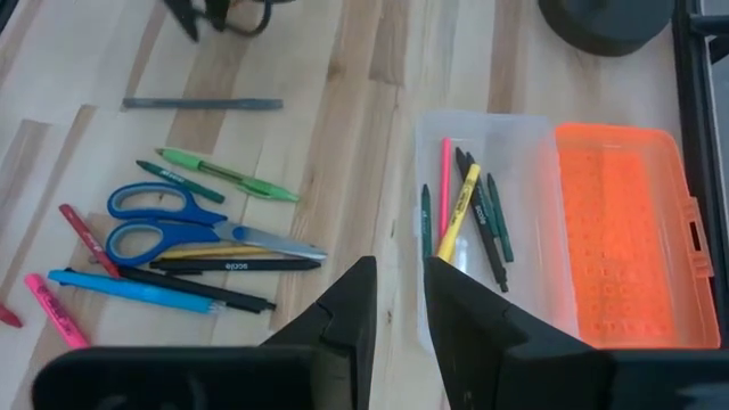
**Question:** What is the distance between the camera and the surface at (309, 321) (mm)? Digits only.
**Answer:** 67

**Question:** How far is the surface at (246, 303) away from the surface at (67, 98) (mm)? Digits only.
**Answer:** 264

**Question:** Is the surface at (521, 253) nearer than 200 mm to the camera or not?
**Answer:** No.

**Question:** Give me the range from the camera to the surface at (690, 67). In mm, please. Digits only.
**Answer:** 424

